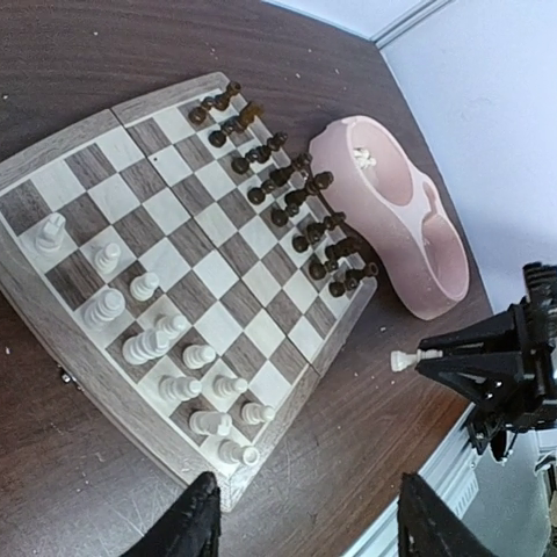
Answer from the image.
Prompt: Looking at the image, does the pink double bowl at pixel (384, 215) sit to the right of the end effector? Yes or no?
Response: Yes

Prompt: In the end effector frame, what up/down move lines me up with the board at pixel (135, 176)? I need it in centimetres. A rough figure will do.
Response: Up by 5 cm

Prompt: The board left of the gripper? Yes or no?
Response: Yes

Prompt: Along the approach direction, how far is the pawn at pixel (255, 412) past the fingertips? I need it in centimetres. A rough figure will do.
Response: 14 cm

Prompt: how far is the board in front of gripper along the direction its pointing
I need it in centimetres. A rough figure will do.
Response: 21 cm

